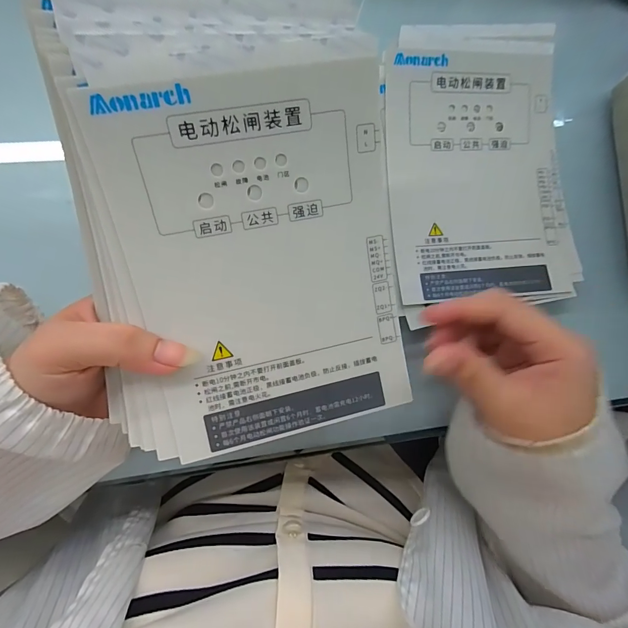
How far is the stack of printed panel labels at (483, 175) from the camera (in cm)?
27.5
